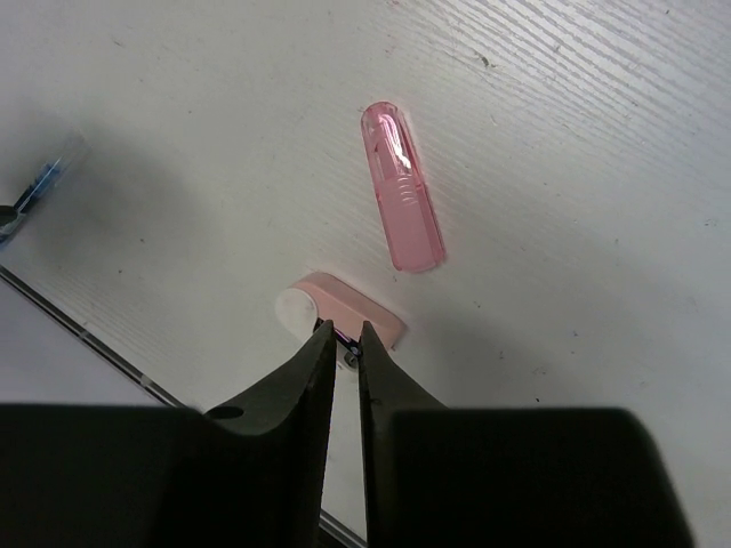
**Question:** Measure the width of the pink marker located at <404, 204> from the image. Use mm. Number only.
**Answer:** 24

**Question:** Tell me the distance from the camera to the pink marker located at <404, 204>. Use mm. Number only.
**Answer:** 222

